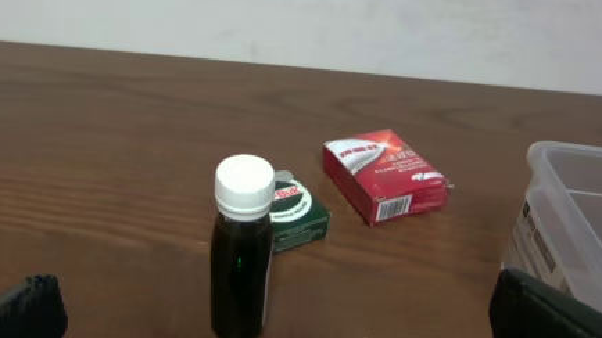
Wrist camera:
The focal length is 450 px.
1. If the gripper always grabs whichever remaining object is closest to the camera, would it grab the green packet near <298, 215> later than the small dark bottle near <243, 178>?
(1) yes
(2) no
(1)
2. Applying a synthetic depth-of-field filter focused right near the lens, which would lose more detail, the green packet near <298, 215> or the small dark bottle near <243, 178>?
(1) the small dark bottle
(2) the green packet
(2)
